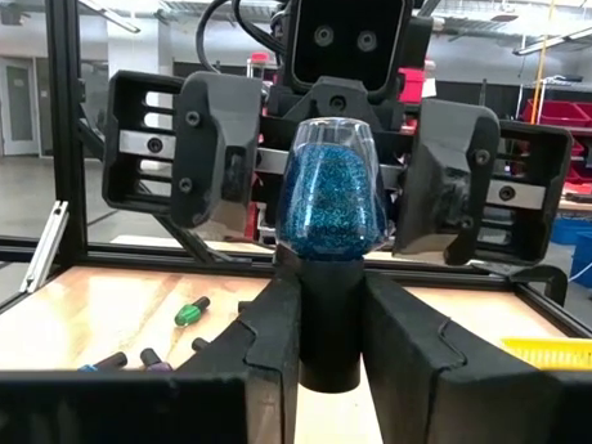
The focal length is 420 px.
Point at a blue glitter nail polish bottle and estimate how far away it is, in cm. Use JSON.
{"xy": [330, 212], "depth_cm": 8.9}
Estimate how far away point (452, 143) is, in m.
0.141
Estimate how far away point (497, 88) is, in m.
4.823
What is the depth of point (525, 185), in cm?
16.4
